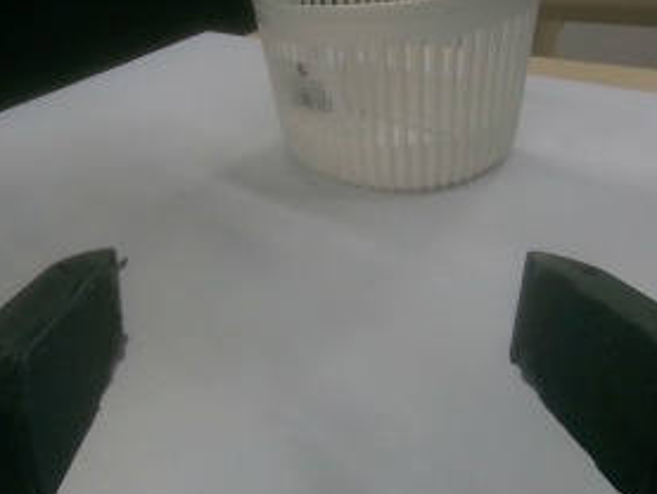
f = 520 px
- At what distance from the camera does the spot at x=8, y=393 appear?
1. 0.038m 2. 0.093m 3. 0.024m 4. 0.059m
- 4. 0.059m
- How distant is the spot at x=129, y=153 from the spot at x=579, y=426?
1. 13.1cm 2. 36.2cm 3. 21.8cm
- 2. 36.2cm
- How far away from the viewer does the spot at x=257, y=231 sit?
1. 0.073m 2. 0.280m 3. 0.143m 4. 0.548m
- 2. 0.280m
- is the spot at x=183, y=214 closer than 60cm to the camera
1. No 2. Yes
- 2. Yes
